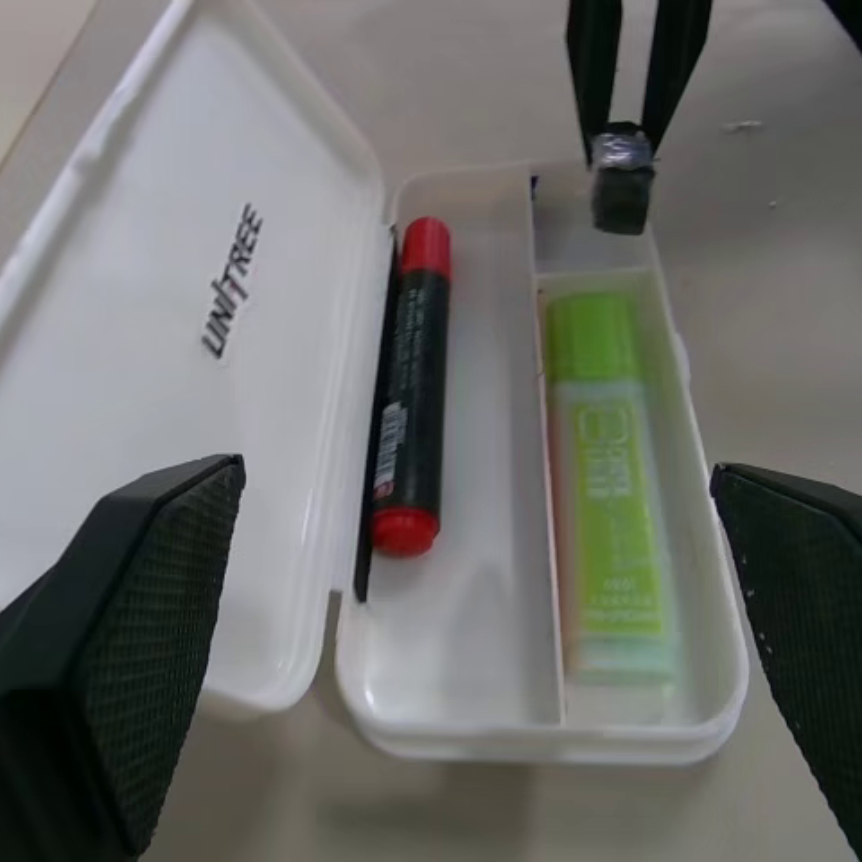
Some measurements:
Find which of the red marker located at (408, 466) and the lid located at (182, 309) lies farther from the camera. The red marker lies farther out.
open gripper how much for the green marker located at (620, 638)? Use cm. 2.6cm or so.
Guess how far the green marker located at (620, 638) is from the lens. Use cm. About 15.9cm from the camera.
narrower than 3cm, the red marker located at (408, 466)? Yes.
